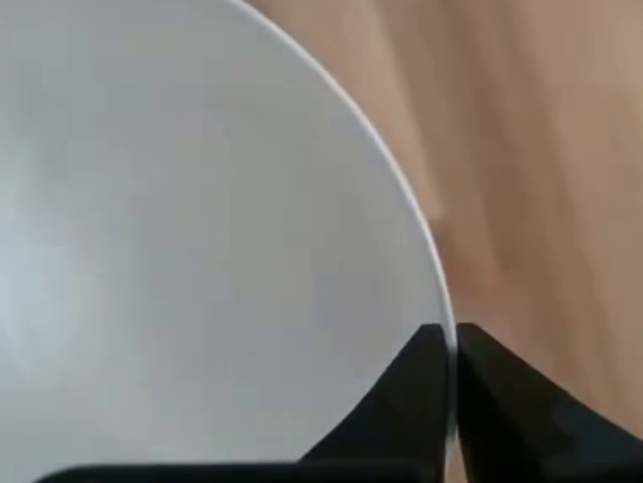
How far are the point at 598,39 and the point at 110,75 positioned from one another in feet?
0.59

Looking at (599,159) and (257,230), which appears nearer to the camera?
(257,230)

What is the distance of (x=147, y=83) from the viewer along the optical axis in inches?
4.76

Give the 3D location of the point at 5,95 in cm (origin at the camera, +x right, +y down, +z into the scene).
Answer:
(-6.7, -3.1, 12.9)

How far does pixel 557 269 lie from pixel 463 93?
8.1cm

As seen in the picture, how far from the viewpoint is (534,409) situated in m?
0.07

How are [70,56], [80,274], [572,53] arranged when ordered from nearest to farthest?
[70,56] < [80,274] < [572,53]

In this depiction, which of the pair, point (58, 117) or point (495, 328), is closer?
point (58, 117)

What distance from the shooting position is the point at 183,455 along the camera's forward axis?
0.14 meters

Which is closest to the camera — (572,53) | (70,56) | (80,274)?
(70,56)

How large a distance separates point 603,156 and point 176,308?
17.0cm

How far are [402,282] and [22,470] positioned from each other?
0.352ft

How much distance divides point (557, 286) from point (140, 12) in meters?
0.18

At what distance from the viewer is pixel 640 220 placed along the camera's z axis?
20.5cm

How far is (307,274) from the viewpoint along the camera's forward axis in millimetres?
125

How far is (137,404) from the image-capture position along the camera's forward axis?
14.5 centimetres

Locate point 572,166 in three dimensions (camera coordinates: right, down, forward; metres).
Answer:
(0.102, -0.030, 0.209)

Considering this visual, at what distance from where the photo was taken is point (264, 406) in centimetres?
13.6

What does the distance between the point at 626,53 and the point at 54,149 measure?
20.0cm

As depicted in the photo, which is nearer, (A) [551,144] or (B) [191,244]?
(B) [191,244]

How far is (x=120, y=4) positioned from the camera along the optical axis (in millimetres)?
112

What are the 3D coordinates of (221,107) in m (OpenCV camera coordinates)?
(-0.020, -0.028, 0.118)

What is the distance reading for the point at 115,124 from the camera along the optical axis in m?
0.13
